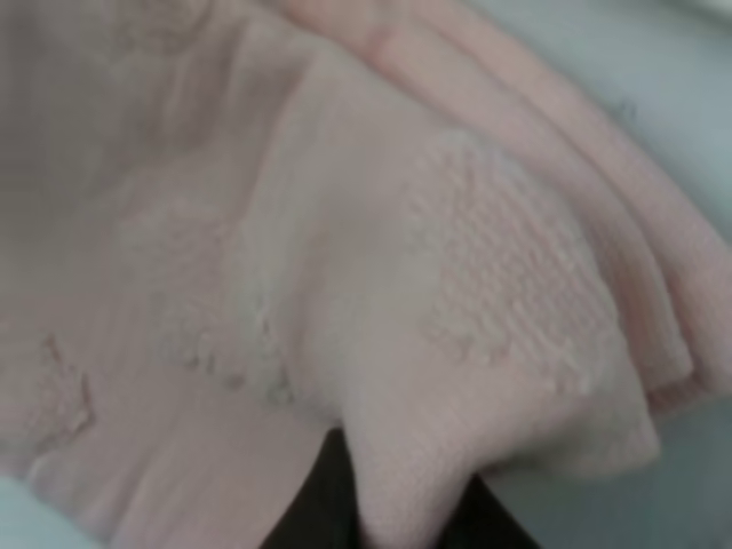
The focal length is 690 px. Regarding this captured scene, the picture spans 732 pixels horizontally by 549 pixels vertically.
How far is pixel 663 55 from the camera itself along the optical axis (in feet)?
0.409

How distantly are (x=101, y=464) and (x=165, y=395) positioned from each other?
20 mm

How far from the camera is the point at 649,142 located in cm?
12.7

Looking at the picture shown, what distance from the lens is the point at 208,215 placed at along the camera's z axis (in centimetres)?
14.0

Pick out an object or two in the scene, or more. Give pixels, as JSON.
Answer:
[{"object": "pink cloth", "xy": [378, 297]}]

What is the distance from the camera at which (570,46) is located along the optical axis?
0.417ft

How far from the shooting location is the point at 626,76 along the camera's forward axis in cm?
12.6

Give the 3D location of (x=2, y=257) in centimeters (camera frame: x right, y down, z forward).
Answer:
(-7.7, -0.4, 14.8)

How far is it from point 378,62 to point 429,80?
0.011 meters

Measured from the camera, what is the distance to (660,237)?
4.79 inches

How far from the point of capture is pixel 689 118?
0.126 metres

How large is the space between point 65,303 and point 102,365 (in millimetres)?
15

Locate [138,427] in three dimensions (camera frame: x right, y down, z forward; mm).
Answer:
(-48, 31, 146)

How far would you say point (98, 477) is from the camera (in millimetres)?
147
